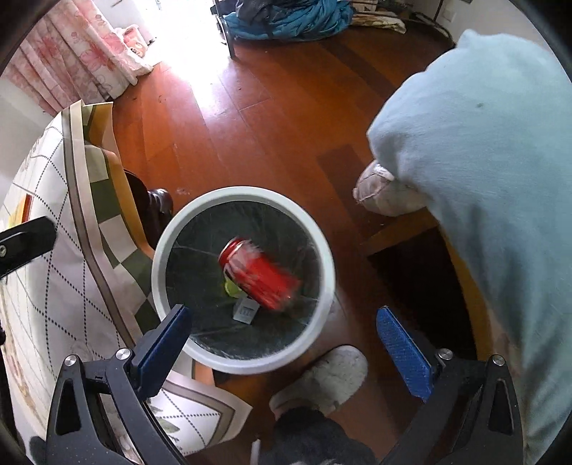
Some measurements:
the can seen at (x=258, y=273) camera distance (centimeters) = 33.1
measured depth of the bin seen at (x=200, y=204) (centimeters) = 28.3
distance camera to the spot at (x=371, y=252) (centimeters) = 46.8
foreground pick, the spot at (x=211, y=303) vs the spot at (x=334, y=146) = spot at (x=211, y=303)
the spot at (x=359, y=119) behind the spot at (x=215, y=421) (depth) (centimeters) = 37.5
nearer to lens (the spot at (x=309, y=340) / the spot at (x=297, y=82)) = spot at (x=309, y=340)
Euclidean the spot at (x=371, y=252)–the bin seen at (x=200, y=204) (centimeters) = 36.8
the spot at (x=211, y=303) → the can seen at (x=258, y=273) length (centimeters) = 12.2
